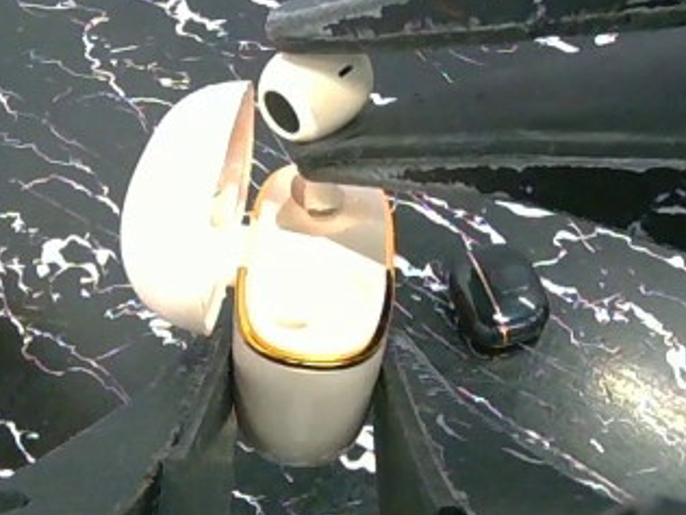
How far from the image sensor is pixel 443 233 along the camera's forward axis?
18.40 inches

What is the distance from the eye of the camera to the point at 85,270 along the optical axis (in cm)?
46.4

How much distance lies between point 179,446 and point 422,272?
370 millimetres

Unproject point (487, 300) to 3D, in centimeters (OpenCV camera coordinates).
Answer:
(7.0, 2.1, 41.9)

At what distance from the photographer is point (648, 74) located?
0.108 m

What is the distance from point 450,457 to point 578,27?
0.048 m

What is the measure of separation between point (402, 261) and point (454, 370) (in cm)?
6.8

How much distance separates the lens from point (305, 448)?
12.4 cm

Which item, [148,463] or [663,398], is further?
[663,398]

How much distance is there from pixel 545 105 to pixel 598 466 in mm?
325

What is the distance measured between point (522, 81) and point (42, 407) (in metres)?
0.366

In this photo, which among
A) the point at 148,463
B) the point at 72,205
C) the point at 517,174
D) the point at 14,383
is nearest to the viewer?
the point at 148,463

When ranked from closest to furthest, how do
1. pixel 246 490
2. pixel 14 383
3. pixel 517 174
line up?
pixel 517 174 → pixel 246 490 → pixel 14 383

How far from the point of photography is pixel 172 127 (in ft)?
0.404

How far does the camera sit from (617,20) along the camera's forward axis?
0.089 meters

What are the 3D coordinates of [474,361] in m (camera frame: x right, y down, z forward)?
(0.065, 0.052, 0.427)

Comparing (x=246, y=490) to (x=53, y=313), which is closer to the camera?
(x=246, y=490)

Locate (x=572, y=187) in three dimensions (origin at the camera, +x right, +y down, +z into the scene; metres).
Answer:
(0.027, -0.008, 0.101)

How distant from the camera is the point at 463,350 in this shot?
0.431 metres

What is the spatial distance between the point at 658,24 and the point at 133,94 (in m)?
0.480

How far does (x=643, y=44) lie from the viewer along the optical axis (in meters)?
0.118

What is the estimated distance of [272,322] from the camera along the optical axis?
0.385ft

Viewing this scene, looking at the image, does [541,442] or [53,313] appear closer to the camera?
[541,442]
